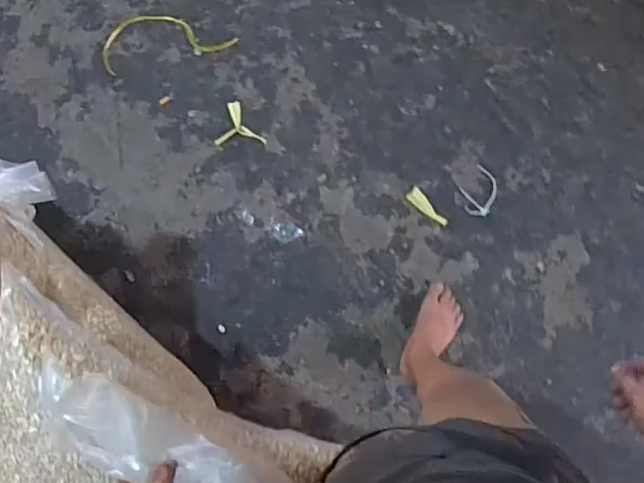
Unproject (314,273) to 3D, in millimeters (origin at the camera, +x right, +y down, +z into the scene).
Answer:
(-17, 75, 1341)

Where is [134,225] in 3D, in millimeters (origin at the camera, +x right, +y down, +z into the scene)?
(-468, -44, 1365)

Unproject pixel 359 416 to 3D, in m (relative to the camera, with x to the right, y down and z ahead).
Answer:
(0.088, 0.414, 1.300)

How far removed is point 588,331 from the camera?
1286 mm

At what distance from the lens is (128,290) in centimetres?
136.2

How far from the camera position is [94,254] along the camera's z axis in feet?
4.498

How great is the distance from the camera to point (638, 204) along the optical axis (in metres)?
1.311

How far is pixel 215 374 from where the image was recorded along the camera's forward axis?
133.0 centimetres

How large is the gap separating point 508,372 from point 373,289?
0.390m

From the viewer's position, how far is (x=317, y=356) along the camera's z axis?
1.313m

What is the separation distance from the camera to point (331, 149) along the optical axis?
136.1 cm

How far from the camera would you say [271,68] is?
1.379 meters

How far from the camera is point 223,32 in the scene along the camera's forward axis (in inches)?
54.74
